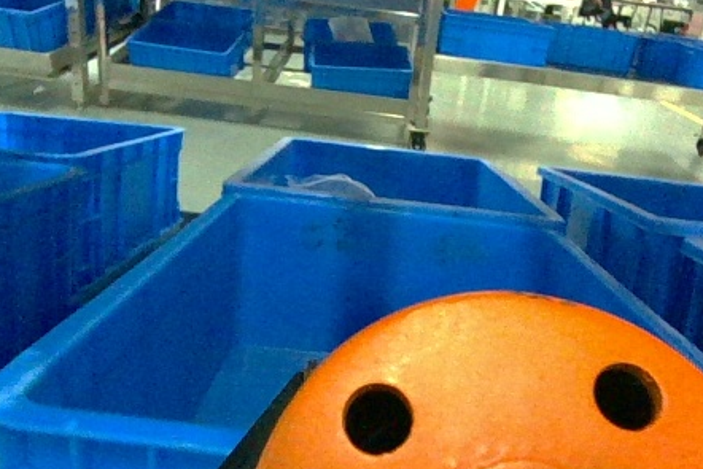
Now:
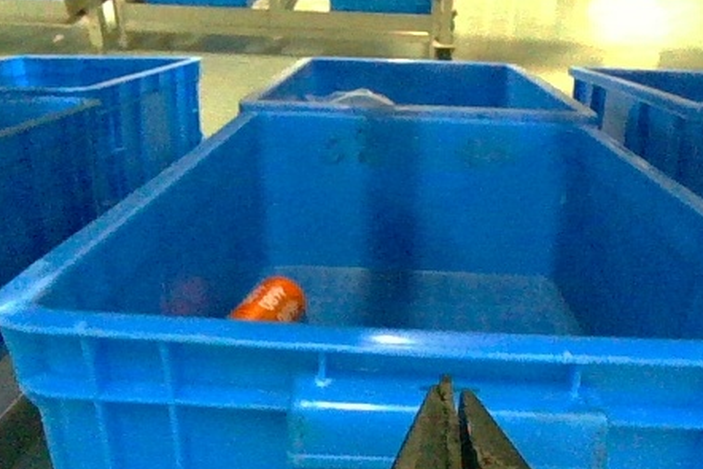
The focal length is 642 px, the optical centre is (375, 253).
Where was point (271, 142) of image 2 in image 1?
[252, 225]
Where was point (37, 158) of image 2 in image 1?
[17, 224]
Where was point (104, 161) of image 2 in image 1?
[80, 228]
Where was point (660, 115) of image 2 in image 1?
[622, 223]
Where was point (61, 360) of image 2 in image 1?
[44, 457]
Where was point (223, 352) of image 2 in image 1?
[209, 459]
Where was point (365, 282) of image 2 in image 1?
hidden
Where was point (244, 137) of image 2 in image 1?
[226, 219]
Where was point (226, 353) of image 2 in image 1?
[211, 461]
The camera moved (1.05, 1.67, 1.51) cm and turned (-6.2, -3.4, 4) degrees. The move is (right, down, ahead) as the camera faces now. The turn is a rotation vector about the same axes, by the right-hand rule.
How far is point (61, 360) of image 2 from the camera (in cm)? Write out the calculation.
Same point in image 1: (44, 457)
Lens distortion: small
Corrected for the turn = (44, 457) rotated by (6.2, 3.4, -4) degrees = (111, 398)
Disparity in x = 111 - 61 = 50 px
Pixels from centre = 111 - 375 = -264 px
Depth = (focal length * move right - pixels from centre * move ahead) / disparity = (642 * 1.05 - (-264) * 1.51) / 50 = (674.1 - (-398.64)) / 50 = 1072.74 / 50 = 21.5 cm
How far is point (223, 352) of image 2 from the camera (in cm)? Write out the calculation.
Same point in image 1: (209, 459)
Lens distortion: small
Corrected for the turn = (209, 459) rotated by (6.2, 3.4, -4) degrees = (265, 392)
Disparity in x = 265 - 223 = 42 px
Pixels from centre = 265 - 375 = -110 px
Depth = (focal length * move right - pixels from centre * move ahead) / disparity = (642 * 1.05 - (-110) * 1.51) / 42 = (674.1 - (-166.1)) / 42 = 840.2 / 42 = 20.0 cm
